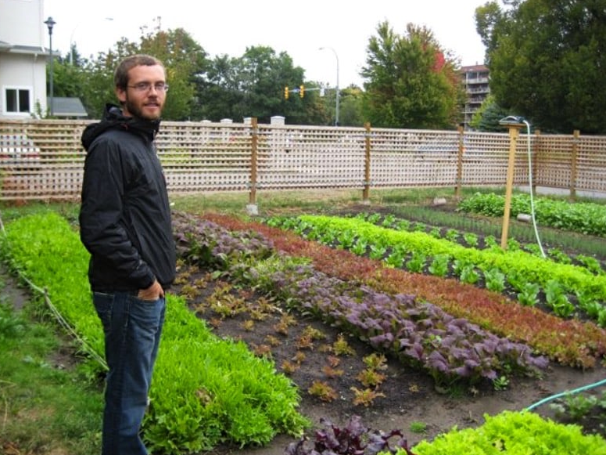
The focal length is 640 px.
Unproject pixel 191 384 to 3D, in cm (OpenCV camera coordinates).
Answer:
(-63, 89, 362)

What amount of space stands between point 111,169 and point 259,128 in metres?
11.4

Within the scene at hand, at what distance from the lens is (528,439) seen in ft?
9.71

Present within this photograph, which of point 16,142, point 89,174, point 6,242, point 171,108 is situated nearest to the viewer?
point 89,174

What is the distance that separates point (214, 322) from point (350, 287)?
146cm

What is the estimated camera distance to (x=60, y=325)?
527 cm

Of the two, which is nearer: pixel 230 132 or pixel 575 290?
pixel 575 290

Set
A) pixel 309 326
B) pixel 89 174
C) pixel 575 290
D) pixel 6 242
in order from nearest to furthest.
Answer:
1. pixel 89 174
2. pixel 309 326
3. pixel 575 290
4. pixel 6 242

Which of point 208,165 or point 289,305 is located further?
point 208,165

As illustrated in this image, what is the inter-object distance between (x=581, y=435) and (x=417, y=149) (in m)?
13.6

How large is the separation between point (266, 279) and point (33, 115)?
2037 centimetres

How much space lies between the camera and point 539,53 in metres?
23.4

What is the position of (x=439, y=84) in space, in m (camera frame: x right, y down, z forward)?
(6.90, -7.22, 32.50)

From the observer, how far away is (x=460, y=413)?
13.2 feet

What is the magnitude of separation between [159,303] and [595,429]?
8.61 feet

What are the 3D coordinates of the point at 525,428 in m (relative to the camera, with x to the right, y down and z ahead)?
(1.09, 0.98, 3.14)

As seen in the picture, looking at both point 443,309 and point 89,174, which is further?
point 443,309

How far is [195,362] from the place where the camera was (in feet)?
12.9

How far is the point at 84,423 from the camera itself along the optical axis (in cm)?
358

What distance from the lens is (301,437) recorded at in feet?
11.7

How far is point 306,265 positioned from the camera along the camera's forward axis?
7.10 metres

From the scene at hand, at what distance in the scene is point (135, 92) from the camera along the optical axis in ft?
8.66

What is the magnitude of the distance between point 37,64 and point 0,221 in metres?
22.7
